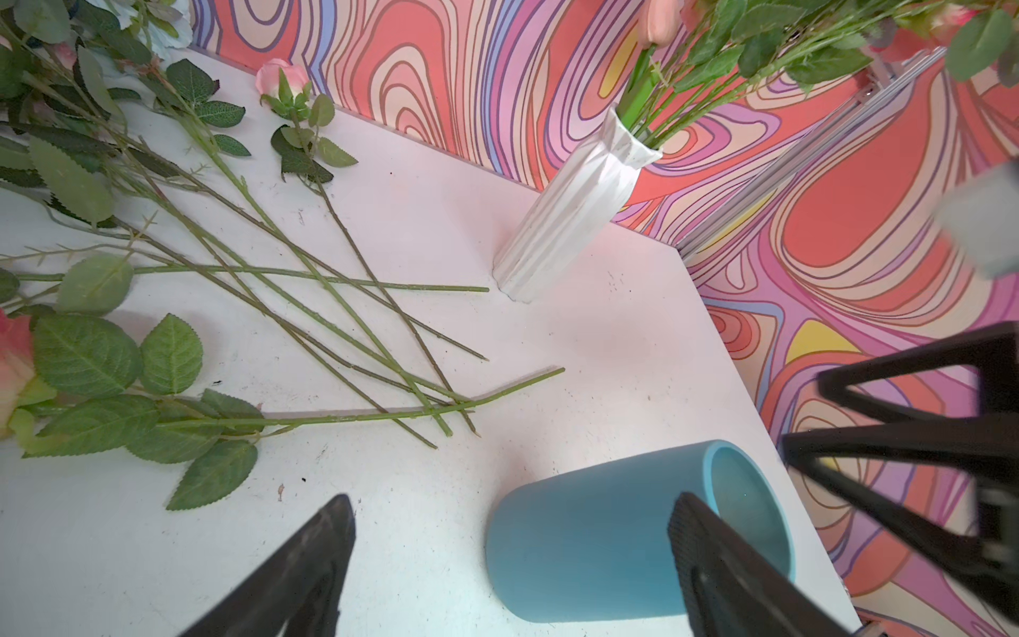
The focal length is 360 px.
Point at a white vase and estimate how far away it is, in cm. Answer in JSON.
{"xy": [589, 191], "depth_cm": 36.8}
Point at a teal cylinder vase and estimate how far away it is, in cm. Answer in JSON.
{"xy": [578, 551], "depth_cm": 23.0}
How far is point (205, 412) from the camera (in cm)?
25.2
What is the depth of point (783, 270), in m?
0.740
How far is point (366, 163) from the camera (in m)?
0.478
